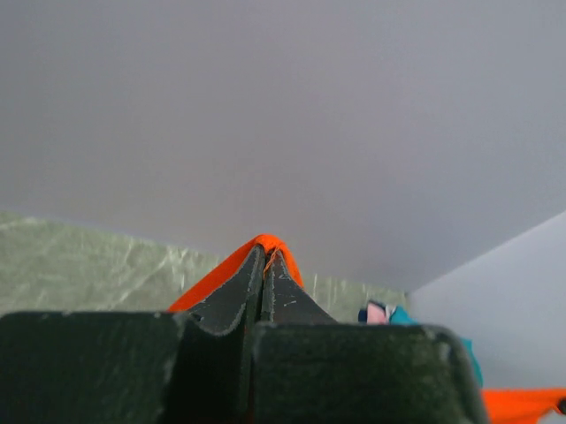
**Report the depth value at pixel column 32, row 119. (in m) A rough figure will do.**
Close to 0.44 m.

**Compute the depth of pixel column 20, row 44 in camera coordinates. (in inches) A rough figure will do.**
Somewhere near 15 in.

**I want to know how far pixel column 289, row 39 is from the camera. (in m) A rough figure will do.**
0.40 m from the camera.

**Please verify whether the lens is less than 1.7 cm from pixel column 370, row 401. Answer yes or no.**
no

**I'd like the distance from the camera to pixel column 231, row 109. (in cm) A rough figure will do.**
About 47 cm.

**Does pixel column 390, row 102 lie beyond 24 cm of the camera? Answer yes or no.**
yes

